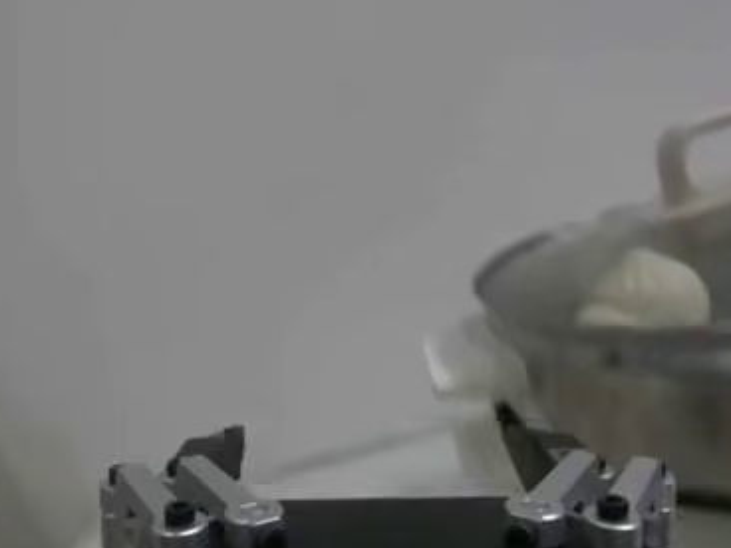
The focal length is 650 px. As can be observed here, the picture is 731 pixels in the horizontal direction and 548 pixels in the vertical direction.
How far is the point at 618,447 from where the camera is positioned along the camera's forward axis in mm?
265

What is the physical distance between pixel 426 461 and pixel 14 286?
1.483 feet

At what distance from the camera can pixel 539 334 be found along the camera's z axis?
0.281 m

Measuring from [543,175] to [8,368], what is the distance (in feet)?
1.918

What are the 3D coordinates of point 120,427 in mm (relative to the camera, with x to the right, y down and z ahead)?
(-261, 163, 679)

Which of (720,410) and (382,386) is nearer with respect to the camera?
(720,410)

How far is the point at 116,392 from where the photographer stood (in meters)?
0.673

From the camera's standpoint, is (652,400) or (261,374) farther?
(261,374)

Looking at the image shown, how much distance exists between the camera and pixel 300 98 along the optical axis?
63.9 centimetres

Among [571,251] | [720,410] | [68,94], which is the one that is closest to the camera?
[720,410]

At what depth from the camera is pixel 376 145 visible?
2.135ft

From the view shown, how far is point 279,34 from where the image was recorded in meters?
0.628

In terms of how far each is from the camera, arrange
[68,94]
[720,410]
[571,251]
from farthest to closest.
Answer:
[68,94], [571,251], [720,410]

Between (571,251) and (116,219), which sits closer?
(571,251)

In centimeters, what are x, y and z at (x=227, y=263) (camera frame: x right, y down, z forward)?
(-14.1, -1.1, 66.0)

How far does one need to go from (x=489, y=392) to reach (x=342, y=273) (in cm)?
37.3

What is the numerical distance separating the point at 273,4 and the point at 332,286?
0.280m

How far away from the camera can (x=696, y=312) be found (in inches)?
15.85

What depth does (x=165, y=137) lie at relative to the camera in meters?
0.637

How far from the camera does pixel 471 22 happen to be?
2.083 feet

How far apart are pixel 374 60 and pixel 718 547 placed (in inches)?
20.20

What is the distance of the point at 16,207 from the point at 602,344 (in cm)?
59.3

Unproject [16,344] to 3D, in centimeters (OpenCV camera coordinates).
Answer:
(-36.1, 7.3, 65.9)
